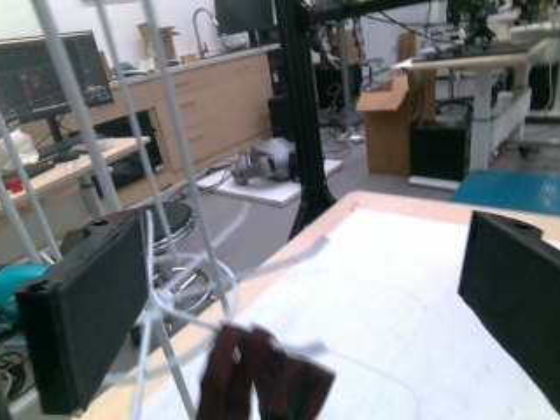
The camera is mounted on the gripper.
Input: Please tell me the depth of point [256, 123] as seen from the camera. Give it in inches. Answer in JSON.
Output: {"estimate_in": 137.7}
Input: What is the direct line distance between point [256, 123] and point [49, 200] (inches)? Answer in JSON.
Output: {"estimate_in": 83.4}
Input: What's the straight distance from point [469, 105] over to point [552, 343] (inches)? Answer in JSON.
Output: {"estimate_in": 145.5}
Input: What's the range from the camera to point [49, 200] (inches)? Answer in JSON.
Output: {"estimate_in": 67.1}
